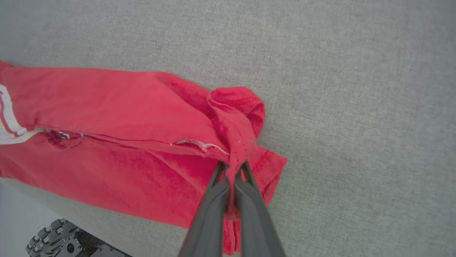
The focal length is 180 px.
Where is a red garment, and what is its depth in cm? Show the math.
Position in the image: (109, 170)
Edge pixels: (124, 212), (150, 72)
Size in pixels = √((150 - 124)² + (212 - 72)²) = 142 px
True size ≈ 14.3 cm
Depth = focal length · true size / size in pixels = 180 · 14.3 / 142 = 18.1 cm
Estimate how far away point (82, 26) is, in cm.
21.4
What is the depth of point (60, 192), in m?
0.19
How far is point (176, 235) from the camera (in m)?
0.18
